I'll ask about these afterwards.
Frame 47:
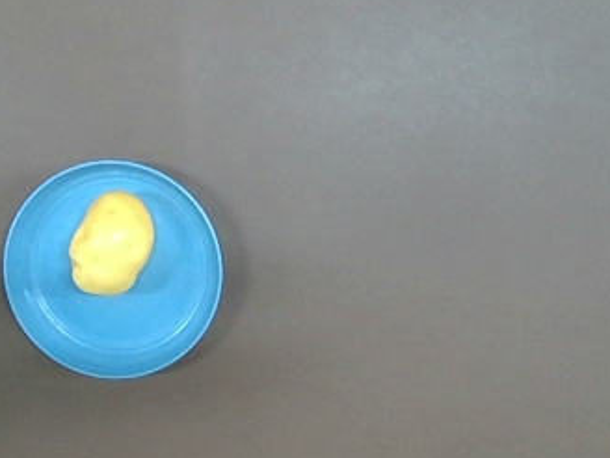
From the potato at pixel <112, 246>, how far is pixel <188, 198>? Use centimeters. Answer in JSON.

{"value_cm": 8.3}

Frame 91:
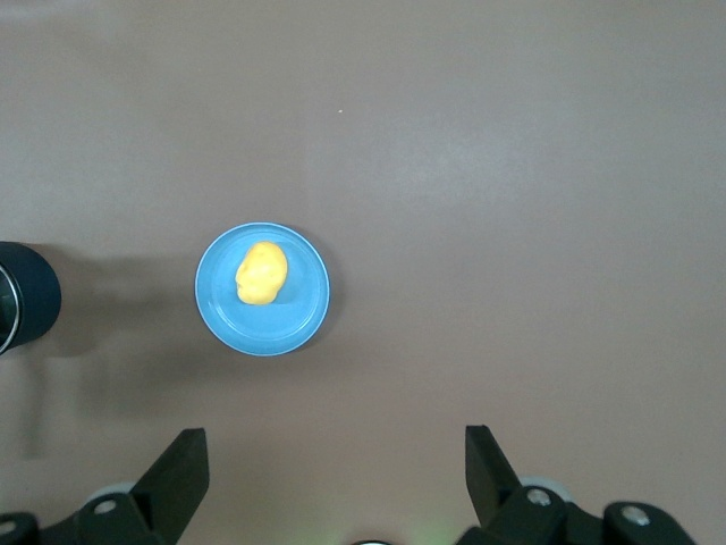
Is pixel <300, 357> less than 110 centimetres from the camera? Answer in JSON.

{"value": true}

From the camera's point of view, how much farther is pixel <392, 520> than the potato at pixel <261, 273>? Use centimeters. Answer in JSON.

{"value_cm": 11.7}

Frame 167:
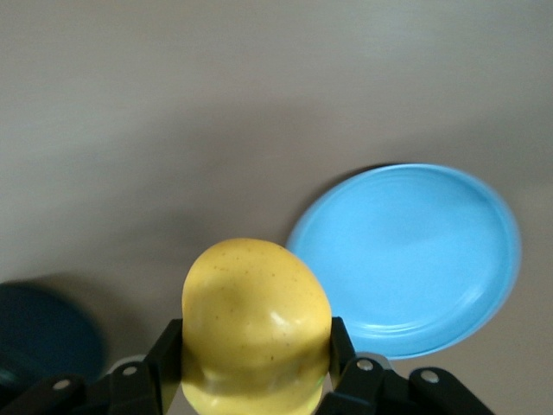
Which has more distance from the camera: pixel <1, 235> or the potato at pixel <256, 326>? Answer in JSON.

{"value": "pixel <1, 235>"}

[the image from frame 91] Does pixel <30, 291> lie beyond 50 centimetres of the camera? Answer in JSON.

{"value": true}

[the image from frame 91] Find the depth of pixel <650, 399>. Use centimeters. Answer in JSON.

{"value_cm": 68.1}

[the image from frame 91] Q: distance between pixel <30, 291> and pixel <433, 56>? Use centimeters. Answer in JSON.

{"value_cm": 65.3}

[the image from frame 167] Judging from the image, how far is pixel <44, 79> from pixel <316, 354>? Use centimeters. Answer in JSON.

{"value_cm": 30.3}

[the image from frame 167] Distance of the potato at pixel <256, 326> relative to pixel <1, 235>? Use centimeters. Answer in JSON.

{"value_cm": 33.8}

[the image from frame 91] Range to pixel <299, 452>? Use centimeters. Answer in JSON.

{"value_cm": 70.3}

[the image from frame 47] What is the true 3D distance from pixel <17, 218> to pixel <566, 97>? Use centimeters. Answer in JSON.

{"value_cm": 50.5}

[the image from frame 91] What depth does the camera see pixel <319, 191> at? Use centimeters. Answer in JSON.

{"value_cm": 64.8}

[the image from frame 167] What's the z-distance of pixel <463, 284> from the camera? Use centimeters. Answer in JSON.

{"value_cm": 31.2}

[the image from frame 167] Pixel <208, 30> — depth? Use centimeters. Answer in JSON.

{"value_cm": 25.7}

